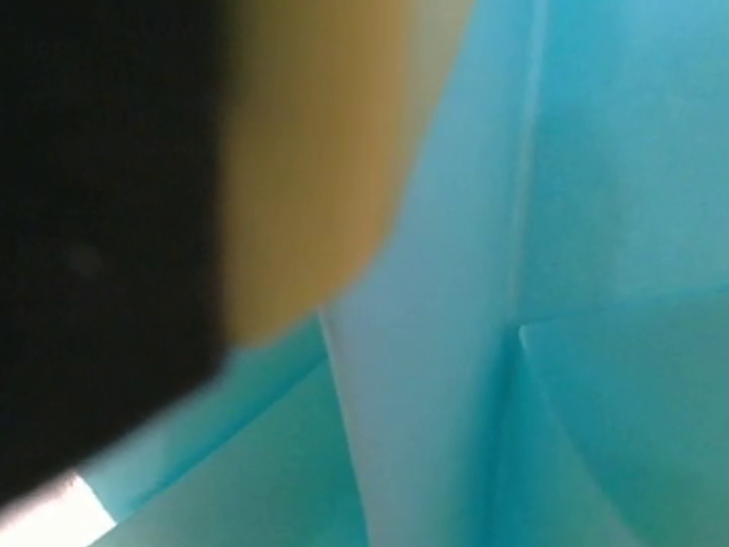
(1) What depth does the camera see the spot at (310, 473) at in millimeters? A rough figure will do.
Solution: Close to 100 millimetres.
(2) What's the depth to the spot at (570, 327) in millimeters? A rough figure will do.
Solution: About 93 millimetres.
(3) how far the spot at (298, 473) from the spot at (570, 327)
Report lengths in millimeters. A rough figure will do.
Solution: Around 39 millimetres, point to point.
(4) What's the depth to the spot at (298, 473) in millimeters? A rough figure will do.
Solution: Around 101 millimetres.
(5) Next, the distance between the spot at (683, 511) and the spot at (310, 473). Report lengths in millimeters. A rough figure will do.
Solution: Close to 46 millimetres.
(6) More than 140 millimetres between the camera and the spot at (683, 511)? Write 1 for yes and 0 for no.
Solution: 0
